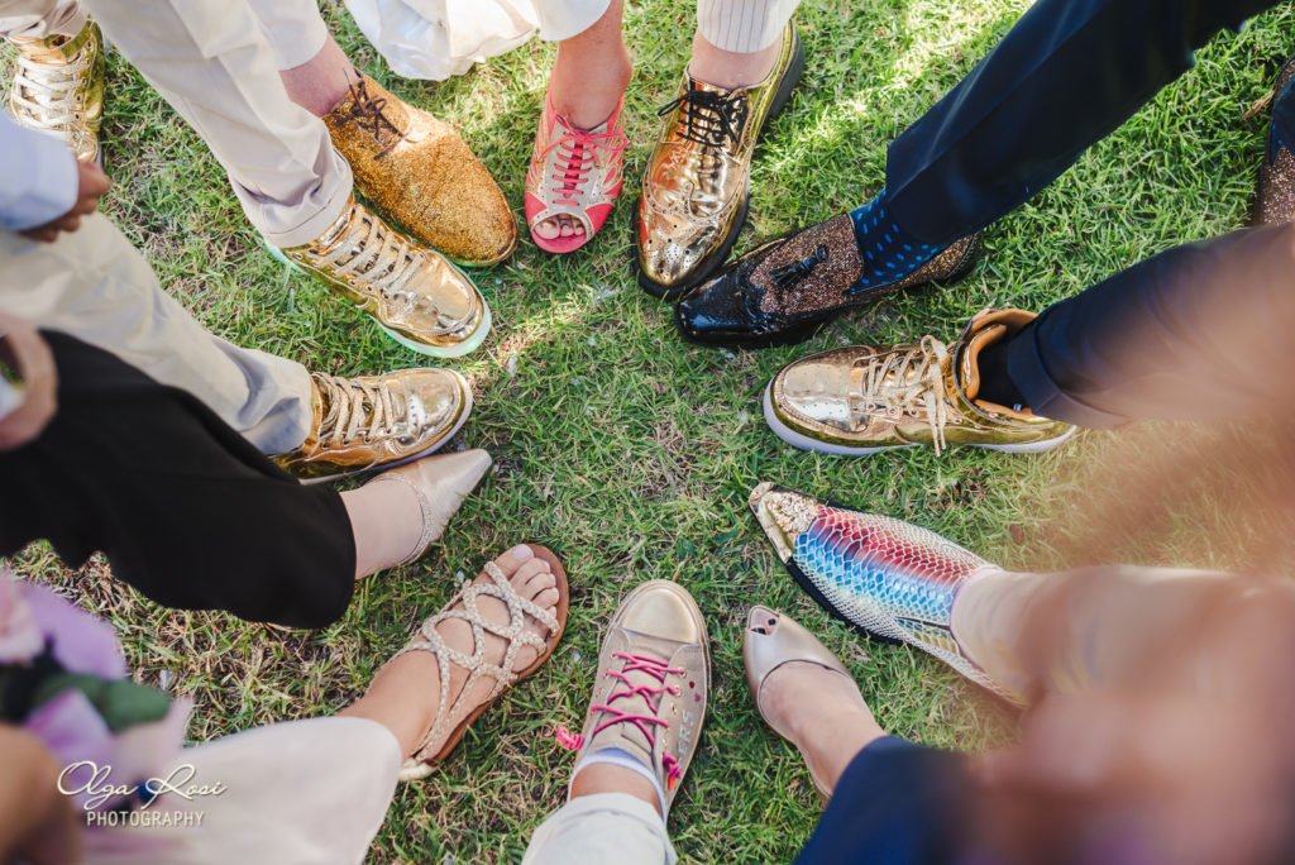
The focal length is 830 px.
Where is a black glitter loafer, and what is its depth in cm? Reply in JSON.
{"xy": [799, 286], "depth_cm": 76.8}
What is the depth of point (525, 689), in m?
0.774
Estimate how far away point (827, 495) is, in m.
0.801
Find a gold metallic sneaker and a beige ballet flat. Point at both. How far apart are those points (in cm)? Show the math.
Gold metallic sneaker: at (904, 397), depth: about 75.0 cm
Beige ballet flat: at (778, 655), depth: about 74.4 cm
Difference across the image: about 25.9 cm
Depth difference = 75.0 - 74.4 = 0.6 cm
Distance = sqrt(difference across the image^2 + depth difference^2) = sqrt(25.9^2 + 0.6^2) = 25.9 cm
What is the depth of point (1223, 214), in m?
0.834
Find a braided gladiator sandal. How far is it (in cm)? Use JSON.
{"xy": [478, 658], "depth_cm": 73.2}
